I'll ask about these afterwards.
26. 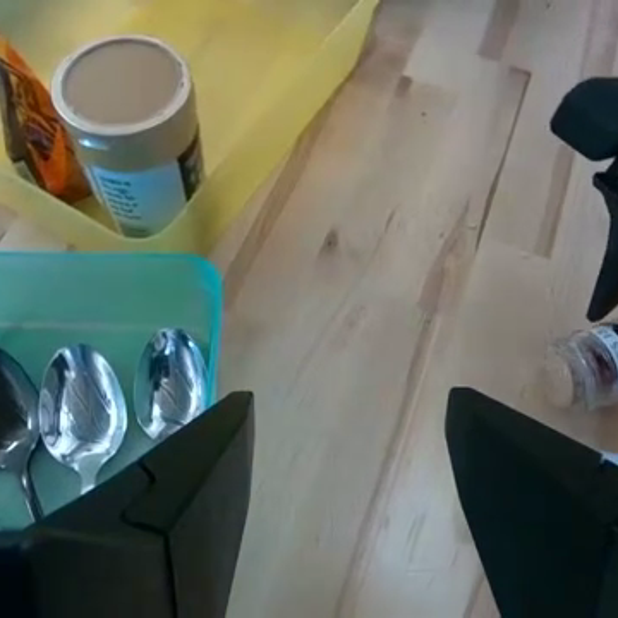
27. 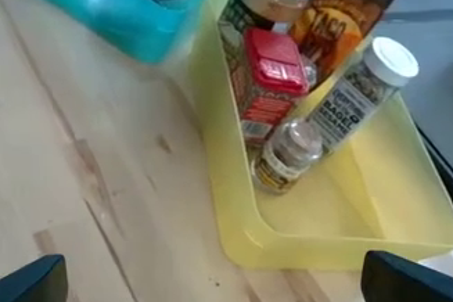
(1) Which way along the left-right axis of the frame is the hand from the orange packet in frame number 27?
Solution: left
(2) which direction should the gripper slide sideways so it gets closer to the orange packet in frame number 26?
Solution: left
